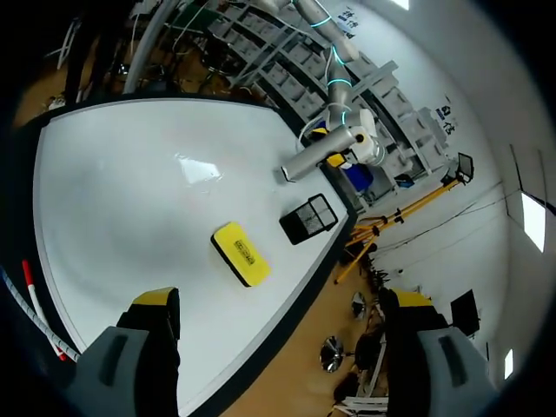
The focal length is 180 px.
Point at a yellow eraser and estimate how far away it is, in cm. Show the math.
Position in the image: (230, 241)
Edge pixels: (221, 228), (261, 282)
Apparent size = sqrt((261 - 221)**2 + (282 - 228)**2) = 67 px
Physical size ~ 11.2 cm
Depth = focal length * physical size / apparent size = 180 * 11.2 / 67 = 30.1 cm
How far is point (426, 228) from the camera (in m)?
1.891
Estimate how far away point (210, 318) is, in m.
0.224
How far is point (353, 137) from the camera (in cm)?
34.3
